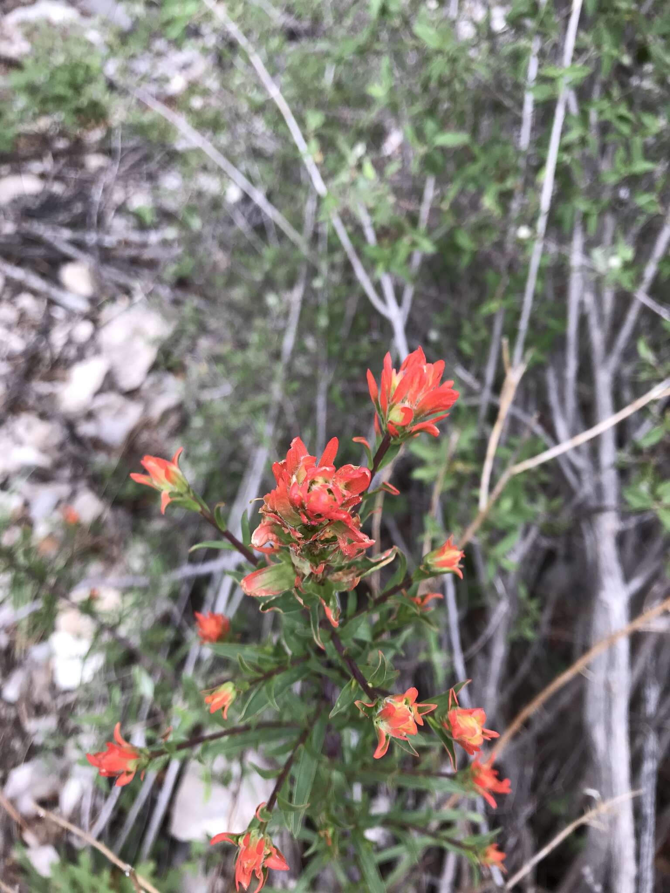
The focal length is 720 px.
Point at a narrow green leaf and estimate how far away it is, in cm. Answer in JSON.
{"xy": [306, 772], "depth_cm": 40.0}
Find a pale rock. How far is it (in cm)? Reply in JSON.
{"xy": [216, 801], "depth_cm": 68.7}
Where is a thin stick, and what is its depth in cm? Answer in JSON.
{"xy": [218, 161], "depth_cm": 79.2}
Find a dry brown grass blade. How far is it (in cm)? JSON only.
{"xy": [567, 833], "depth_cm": 49.0}
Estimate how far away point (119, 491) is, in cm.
99.6
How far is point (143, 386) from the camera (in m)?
1.109
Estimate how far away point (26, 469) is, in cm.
98.9
